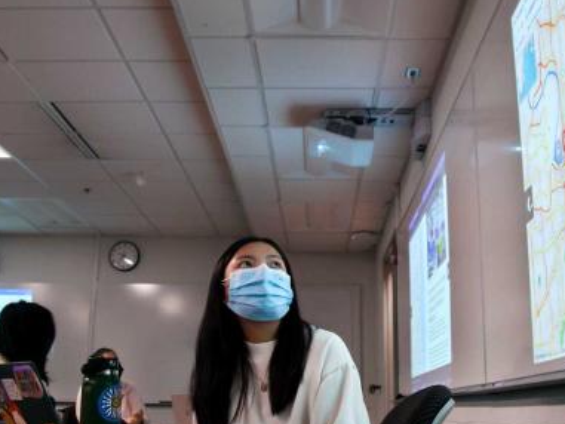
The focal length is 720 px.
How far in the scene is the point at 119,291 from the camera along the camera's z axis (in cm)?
774

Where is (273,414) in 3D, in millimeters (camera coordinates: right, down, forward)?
(-15, 420, 1557)

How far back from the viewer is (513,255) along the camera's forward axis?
7.07 feet

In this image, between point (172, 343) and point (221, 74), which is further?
point (172, 343)

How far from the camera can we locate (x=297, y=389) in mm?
1554

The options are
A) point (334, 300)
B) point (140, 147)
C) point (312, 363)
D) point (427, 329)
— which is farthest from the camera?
point (334, 300)

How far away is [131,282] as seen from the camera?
7.78 metres

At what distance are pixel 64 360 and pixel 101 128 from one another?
137 inches

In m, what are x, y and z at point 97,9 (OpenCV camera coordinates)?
(-0.86, -0.95, 3.42)

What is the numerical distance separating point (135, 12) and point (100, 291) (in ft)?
15.8

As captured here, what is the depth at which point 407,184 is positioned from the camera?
5135 mm

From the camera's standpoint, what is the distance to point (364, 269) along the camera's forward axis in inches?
310

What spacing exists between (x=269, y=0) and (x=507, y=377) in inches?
73.2

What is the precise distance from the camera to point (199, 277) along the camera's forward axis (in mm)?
7726

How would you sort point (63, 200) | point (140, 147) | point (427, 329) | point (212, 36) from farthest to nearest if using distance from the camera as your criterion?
point (63, 200), point (140, 147), point (427, 329), point (212, 36)

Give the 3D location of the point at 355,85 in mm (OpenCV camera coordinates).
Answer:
(399, -696, 3912)

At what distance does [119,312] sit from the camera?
25.3ft

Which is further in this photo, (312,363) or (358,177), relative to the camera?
(358,177)

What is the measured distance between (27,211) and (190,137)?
8.70 feet

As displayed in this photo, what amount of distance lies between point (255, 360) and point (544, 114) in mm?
926

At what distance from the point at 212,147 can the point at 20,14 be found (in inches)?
76.1

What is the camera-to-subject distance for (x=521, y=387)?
203 centimetres

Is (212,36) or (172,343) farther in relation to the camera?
(172,343)
